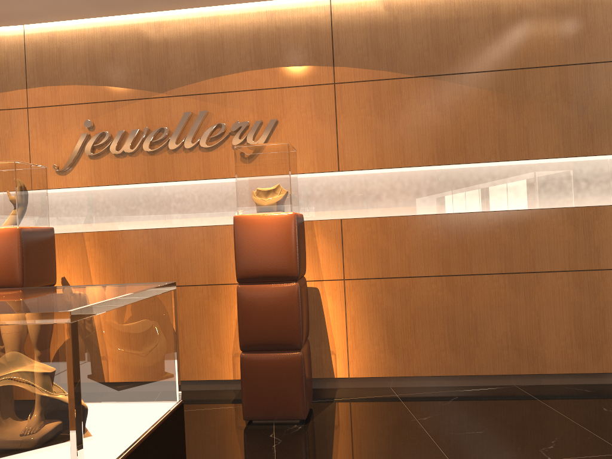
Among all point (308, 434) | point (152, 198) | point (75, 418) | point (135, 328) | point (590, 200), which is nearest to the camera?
point (75, 418)

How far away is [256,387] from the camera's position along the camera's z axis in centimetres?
374

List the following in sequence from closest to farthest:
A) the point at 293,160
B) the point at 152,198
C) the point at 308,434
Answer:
the point at 308,434 → the point at 293,160 → the point at 152,198

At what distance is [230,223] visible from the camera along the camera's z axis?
4.60 m

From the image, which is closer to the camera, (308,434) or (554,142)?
(308,434)

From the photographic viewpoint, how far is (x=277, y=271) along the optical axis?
3.73 metres

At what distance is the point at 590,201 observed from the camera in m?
4.27

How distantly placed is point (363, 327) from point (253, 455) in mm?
1563

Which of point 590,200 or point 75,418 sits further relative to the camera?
point 590,200

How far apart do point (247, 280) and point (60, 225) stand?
2.10 metres

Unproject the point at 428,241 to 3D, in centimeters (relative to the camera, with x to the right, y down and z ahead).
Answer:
(102, 10, 441)

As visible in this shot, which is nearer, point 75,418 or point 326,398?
point 75,418

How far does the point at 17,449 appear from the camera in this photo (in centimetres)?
108

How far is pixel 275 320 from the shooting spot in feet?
12.2

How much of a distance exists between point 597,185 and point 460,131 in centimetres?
117

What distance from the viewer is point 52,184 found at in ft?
15.7

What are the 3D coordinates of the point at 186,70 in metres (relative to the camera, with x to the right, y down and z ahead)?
(-1.05, -1.39, 4.64)

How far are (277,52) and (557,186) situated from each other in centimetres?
258

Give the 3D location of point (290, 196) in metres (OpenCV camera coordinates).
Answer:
(-0.11, -0.24, 3.76)

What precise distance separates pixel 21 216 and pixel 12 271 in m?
0.42

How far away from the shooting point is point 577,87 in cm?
428

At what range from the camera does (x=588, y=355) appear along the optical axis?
14.0 ft

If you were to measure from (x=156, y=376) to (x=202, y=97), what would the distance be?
354 centimetres
